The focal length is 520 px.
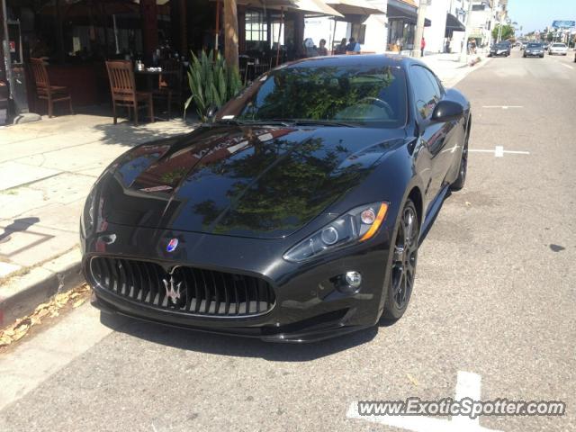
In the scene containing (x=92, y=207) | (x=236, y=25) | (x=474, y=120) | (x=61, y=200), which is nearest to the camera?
(x=92, y=207)

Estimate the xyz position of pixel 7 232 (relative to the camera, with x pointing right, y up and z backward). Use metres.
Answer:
(-2.34, -0.14, -4.33)

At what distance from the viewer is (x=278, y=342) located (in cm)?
262

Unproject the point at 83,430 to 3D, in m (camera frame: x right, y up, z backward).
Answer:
(-0.94, -0.99, -2.38)

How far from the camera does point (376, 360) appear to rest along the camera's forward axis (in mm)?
2859

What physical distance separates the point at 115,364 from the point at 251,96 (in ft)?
8.21

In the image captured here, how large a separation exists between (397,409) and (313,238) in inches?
36.1

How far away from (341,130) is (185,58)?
1079 cm

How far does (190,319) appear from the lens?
8.71 feet

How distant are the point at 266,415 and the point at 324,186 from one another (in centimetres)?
122

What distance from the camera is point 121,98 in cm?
919

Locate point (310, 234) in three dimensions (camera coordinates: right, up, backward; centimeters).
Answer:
(11, -9, -257)

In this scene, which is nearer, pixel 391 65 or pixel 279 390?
pixel 279 390

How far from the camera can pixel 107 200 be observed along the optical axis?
10.2 feet

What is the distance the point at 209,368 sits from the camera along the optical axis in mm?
2811

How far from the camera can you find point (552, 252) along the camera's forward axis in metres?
4.35

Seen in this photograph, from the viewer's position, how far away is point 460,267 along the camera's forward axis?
404cm

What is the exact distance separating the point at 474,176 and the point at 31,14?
868 centimetres

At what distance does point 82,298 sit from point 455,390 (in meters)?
2.56

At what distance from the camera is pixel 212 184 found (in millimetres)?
3027

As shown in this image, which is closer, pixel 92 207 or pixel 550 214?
pixel 92 207

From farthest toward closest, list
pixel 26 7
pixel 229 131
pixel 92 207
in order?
pixel 26 7 > pixel 229 131 > pixel 92 207

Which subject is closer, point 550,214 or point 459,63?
point 550,214
